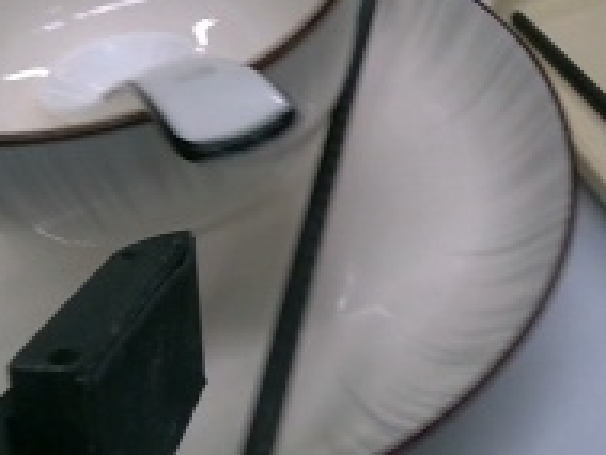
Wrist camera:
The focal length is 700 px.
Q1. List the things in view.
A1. plate, bowl, white spoon-like utensil, thin black stick, black gripper finger

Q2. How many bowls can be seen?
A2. There is one bowl, partly in view.

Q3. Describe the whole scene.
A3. A pale bowl with a brown rim sits on a large matching plate, with a white spoon-like utensil hooked over the bowl's edge. A thin black stick lies across the plate, and a black gripper finger reaches in from the lower left. Part of a beige object with a dark strip shows at the upper right, beside a pale grey-blue surface.

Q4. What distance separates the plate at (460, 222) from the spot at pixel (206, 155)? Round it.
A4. Approximately 10cm.

